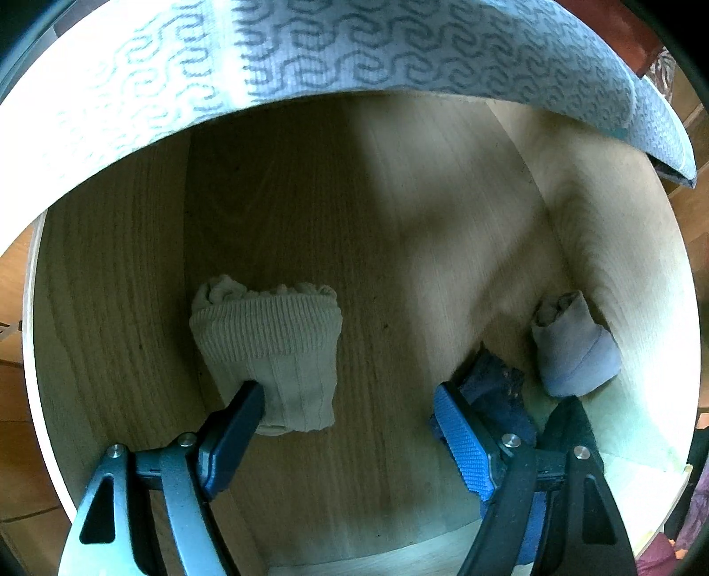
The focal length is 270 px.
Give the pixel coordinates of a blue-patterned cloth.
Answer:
(354, 44)

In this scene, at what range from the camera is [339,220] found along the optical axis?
0.524 ft

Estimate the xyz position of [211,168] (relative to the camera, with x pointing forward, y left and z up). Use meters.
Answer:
(0.158, 0.097, 0.100)

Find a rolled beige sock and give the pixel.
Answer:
[270, 349]

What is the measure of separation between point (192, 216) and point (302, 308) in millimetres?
112

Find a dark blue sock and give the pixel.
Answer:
[492,390]

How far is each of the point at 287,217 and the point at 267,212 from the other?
13 mm

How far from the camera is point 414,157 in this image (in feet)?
0.568

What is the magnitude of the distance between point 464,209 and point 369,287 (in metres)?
0.092

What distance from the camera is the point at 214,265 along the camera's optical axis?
0.148 metres

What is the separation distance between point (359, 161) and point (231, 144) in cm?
9.7

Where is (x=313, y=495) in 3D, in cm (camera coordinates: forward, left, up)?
(13.4, 2.1, -11.2)

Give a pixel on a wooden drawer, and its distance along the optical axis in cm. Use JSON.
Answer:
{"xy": [354, 199], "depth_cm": 16.3}

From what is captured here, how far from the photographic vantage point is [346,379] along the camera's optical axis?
147 millimetres

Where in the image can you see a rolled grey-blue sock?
(571, 349)

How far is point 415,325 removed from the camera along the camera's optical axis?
0.509 feet

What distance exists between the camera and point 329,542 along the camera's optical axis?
0.418 ft

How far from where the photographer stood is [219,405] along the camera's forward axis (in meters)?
0.138

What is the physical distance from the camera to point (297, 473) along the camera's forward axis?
0.136 meters
